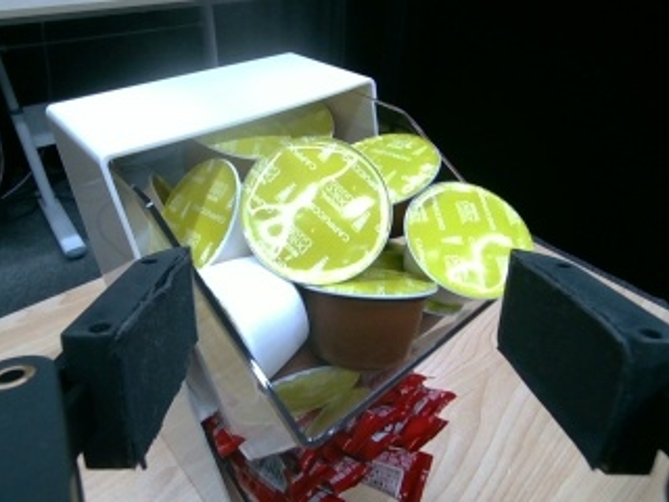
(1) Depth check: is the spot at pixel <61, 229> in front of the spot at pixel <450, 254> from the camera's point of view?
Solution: No.
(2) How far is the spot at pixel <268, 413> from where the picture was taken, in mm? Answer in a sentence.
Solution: The range from the camera to the spot at pixel <268, 413> is 136mm.
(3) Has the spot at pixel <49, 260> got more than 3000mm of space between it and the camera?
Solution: No.
